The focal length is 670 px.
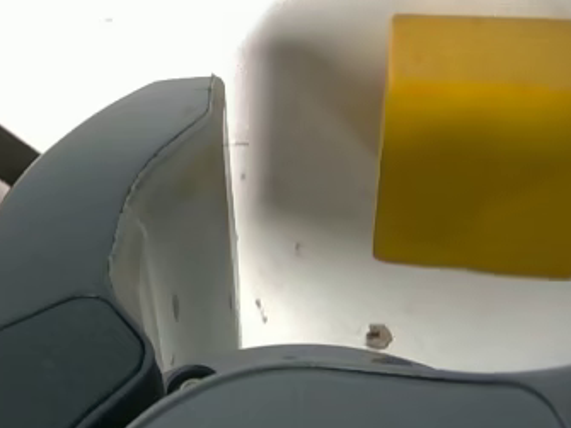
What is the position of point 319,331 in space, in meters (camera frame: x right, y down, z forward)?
(0.010, 0.036, 0.211)

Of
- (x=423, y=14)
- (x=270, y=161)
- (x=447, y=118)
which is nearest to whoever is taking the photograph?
(x=447, y=118)

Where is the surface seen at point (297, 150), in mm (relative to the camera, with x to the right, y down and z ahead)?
(3, -17, 176)

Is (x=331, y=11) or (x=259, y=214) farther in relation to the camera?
(x=259, y=214)

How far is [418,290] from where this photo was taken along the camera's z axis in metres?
0.20

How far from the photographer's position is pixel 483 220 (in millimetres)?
129

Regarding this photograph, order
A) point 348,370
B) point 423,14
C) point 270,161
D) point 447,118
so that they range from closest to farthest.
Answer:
point 348,370
point 447,118
point 423,14
point 270,161

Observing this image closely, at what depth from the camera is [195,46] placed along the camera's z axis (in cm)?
16.3

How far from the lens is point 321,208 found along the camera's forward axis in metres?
0.18

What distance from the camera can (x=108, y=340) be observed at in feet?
0.23

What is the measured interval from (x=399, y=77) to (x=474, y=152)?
0.02m

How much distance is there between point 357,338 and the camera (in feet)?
0.69

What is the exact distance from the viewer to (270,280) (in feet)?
0.67

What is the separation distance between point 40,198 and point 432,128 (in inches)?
2.73

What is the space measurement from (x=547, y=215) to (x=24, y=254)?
0.09 meters

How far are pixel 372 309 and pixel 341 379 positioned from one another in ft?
0.47

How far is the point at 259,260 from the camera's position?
0.20 m

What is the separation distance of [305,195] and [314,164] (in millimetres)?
10

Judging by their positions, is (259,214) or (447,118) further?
(259,214)

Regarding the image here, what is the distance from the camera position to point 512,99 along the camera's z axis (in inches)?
4.62

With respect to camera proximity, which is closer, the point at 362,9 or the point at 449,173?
the point at 449,173

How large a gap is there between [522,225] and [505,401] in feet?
0.24

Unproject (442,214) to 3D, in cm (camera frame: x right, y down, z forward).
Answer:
(2.9, 0.0, 12.9)
